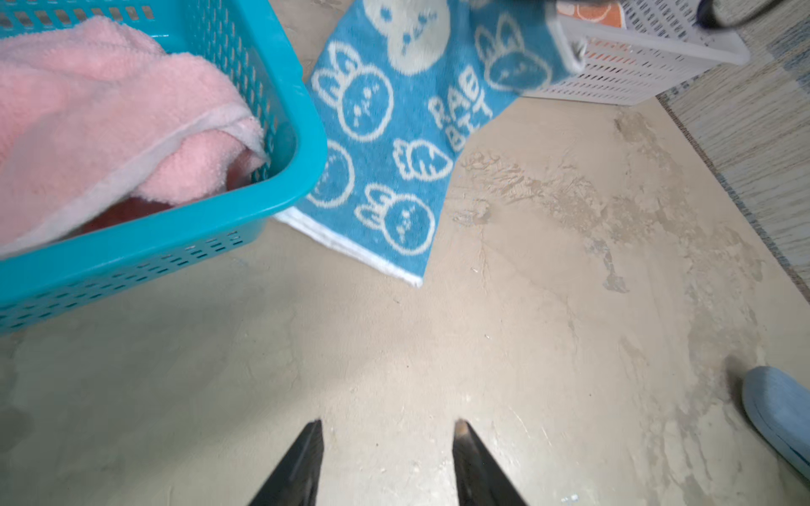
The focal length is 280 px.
Taken left-right from the claw, the cloth @ (423, 67) is located 3.0 cm to the right.
Between the pink towel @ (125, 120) and the teal basket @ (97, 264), the end-of-arm tool is nearest to the teal basket.
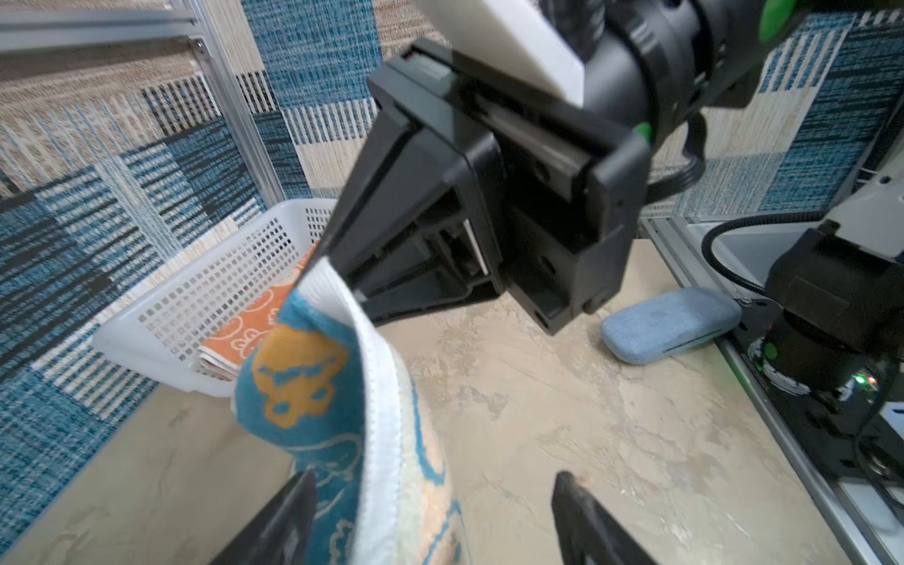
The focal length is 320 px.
Taken left-right from the claw, the cloth @ (327, 399) is located 4.0 cm to the left.
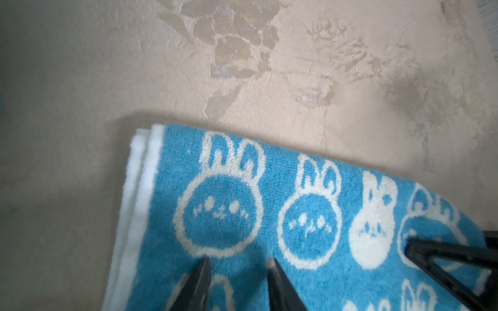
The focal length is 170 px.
Taken left-right from the claw, the cloth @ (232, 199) is located 0.3 cm to the left.
